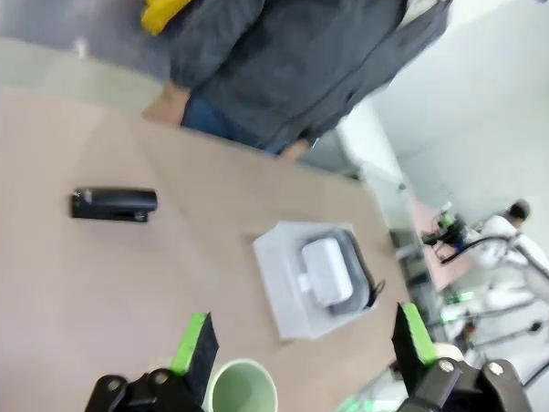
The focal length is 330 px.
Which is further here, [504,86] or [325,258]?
[504,86]

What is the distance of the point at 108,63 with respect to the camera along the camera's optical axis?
152.3 centimetres

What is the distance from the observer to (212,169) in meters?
0.619

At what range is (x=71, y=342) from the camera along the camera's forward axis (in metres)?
0.313

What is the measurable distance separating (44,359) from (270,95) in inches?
24.25

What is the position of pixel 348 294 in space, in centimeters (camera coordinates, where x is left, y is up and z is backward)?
(-15.3, -18.3, -65.2)

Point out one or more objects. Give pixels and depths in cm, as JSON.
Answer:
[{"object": "cup", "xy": [243, 395], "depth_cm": 32.6}]

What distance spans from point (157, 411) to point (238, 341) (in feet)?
1.441

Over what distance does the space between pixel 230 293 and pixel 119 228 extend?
209 millimetres

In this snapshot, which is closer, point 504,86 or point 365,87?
point 365,87

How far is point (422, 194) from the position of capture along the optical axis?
10.674 ft

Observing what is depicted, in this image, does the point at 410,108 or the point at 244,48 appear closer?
the point at 244,48

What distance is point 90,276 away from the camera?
1.206ft

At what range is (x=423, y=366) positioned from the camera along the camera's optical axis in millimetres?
88

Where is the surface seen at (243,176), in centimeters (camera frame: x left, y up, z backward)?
(6.5, 6.1, -67.7)

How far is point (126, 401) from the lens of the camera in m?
0.082

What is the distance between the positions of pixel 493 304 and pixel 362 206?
1326 mm

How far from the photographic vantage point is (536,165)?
2.442m
